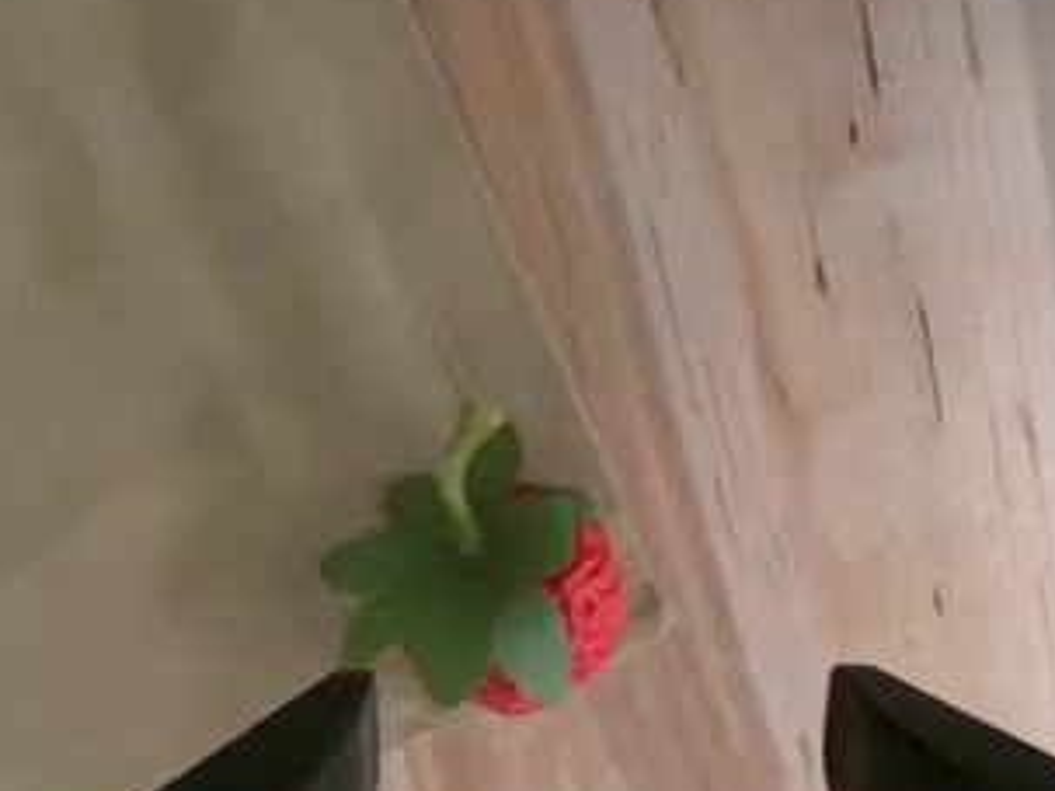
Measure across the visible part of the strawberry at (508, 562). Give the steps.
Actual span ≈ 3.1 cm
Edge pixels: (414, 661), (576, 493)
Span in pixels = sqrt((576 - 414)^2 + (661 - 493)^2) = 233 px
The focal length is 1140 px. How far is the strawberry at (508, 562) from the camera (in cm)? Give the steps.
Depth = focal length * actual span / span in pixels = 1140 * 3.1 / 233 = 15.2 cm
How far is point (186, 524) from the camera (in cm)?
16.7
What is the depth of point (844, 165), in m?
0.155
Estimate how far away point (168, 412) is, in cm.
16.0
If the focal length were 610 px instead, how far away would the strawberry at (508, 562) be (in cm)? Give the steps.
Depth = focal length * actual span / span in pixels = 610 * 3.1 / 233 = 8.1 cm
